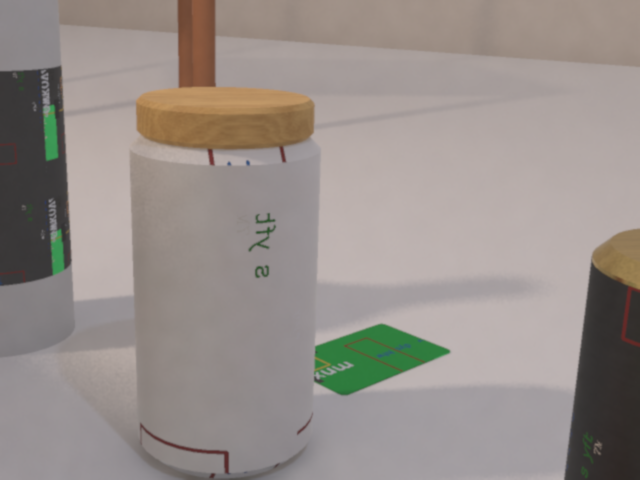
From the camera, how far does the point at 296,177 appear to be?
1.076ft

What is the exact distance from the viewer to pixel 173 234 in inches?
12.75

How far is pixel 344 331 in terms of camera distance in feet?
1.678

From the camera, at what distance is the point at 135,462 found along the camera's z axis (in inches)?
14.39

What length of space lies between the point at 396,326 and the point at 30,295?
210 mm

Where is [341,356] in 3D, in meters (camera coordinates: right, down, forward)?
(0.012, 0.064, 0.475)

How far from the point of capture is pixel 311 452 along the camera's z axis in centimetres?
37.8

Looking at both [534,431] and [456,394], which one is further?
[456,394]

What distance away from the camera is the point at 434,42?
2812mm

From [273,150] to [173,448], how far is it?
0.127 meters

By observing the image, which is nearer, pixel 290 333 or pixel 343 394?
pixel 290 333

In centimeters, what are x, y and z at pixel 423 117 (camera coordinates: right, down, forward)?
(16.4, -19.4, 137.3)

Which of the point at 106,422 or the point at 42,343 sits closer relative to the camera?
the point at 106,422

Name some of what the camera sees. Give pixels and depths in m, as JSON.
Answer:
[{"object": "jar", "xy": [224, 276], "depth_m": 0.325}]

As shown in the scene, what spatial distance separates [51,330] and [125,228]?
0.789 feet

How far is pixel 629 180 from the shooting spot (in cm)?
95.4

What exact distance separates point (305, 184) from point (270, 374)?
7.6cm

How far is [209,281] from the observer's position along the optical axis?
12.81 inches
